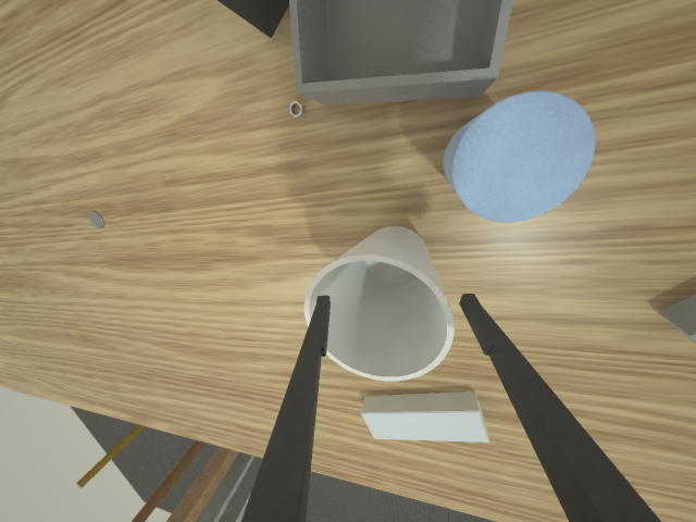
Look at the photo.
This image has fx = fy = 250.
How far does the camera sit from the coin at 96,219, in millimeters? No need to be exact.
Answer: 292 millimetres
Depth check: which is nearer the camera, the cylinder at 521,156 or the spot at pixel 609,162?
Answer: the cylinder at 521,156
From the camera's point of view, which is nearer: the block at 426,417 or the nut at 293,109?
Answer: the nut
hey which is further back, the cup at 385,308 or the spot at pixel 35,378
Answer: the spot at pixel 35,378
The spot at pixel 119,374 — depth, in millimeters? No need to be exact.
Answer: 442 millimetres
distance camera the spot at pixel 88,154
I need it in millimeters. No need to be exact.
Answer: 259 millimetres
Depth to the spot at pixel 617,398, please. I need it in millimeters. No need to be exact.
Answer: 199 millimetres
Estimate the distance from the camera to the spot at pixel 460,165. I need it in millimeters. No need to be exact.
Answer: 100 millimetres
